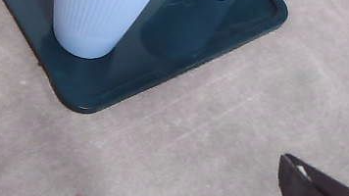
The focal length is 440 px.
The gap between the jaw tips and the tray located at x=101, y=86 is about 24.2 centimetres.
